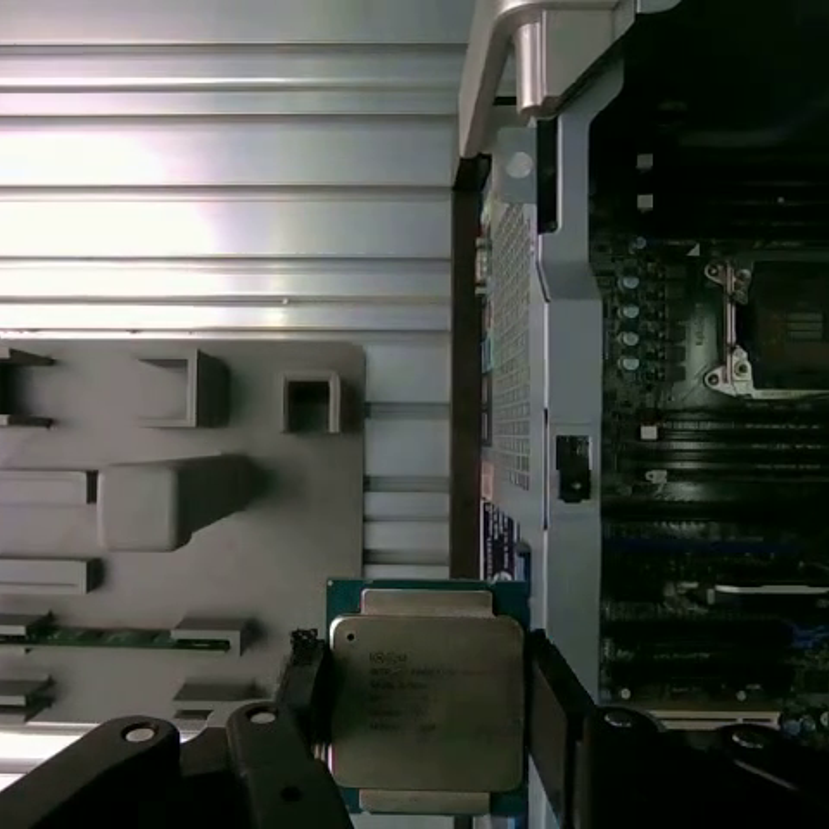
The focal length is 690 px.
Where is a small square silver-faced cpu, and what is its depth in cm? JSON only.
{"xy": [430, 665], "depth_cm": 14.5}
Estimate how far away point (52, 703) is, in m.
0.370
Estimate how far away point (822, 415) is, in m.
0.346
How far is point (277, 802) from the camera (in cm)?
8.4
